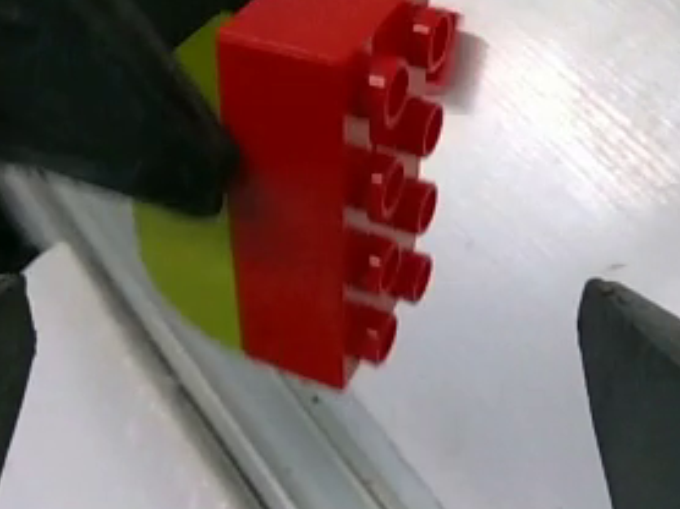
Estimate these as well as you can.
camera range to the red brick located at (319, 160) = 5 inches
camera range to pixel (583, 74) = 15 inches
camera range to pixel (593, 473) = 13 inches
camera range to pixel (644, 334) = 5 inches
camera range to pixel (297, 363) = 6 inches
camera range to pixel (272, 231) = 6 inches
